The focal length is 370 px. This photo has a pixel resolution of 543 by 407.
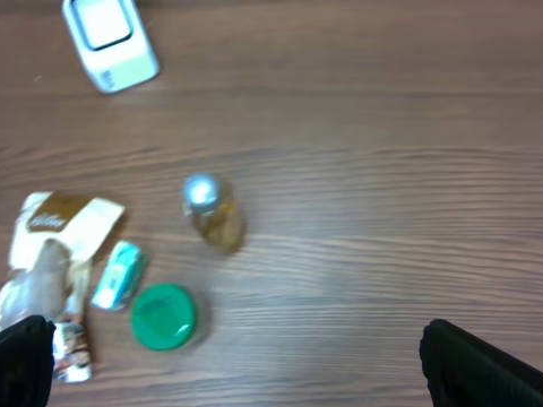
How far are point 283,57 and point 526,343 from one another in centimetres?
46.7

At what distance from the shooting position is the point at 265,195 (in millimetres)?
477

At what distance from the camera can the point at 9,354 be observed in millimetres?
73

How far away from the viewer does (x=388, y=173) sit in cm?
48.0

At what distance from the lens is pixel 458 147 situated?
19.20 inches

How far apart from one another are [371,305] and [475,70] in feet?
1.166

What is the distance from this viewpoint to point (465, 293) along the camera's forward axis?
433mm

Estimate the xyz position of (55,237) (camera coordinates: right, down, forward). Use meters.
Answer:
(-0.249, 0.040, 0.407)

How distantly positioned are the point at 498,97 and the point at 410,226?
222mm

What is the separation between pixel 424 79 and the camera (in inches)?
20.45

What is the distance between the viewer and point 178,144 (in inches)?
19.81

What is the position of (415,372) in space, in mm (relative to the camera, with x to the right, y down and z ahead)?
(156, 184, 410)

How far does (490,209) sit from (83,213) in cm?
49.6

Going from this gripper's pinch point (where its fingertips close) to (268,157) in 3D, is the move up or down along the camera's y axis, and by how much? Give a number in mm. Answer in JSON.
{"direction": "up", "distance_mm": 96}

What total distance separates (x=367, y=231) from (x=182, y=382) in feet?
0.922

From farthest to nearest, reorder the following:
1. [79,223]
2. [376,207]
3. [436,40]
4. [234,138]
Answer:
1. [436,40]
2. [234,138]
3. [376,207]
4. [79,223]

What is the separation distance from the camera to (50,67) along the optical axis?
0.552m

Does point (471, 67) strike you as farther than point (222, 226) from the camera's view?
Yes

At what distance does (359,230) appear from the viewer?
1.507 ft

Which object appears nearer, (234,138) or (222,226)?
(222,226)

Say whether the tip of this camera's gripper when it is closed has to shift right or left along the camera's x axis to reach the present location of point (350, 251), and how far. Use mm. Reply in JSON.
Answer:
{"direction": "right", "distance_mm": 101}

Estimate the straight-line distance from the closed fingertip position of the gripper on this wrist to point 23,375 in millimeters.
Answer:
52

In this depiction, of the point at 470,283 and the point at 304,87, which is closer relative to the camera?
the point at 470,283

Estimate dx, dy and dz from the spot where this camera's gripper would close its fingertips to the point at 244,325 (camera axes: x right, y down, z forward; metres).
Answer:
(-0.025, 0.108, 0.335)

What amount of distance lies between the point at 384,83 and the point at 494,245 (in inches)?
9.96

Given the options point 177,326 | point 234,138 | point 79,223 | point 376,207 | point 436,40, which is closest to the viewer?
point 177,326

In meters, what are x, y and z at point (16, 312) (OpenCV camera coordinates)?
(-0.300, 0.129, 0.409)
